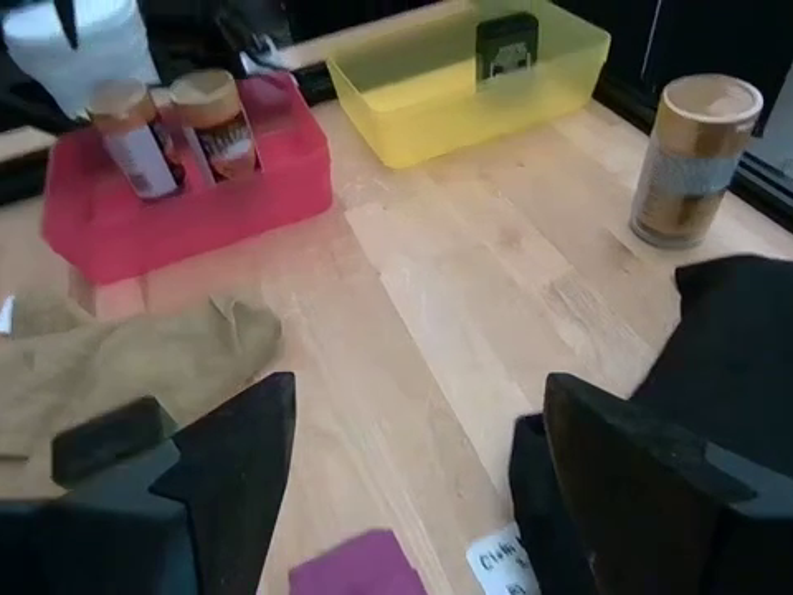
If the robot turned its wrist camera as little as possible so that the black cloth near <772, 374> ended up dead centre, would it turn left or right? Right
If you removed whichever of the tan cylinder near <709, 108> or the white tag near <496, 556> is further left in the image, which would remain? The tan cylinder
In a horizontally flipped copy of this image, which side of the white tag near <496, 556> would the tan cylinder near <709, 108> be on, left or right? Left
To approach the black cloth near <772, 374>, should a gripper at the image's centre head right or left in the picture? Right
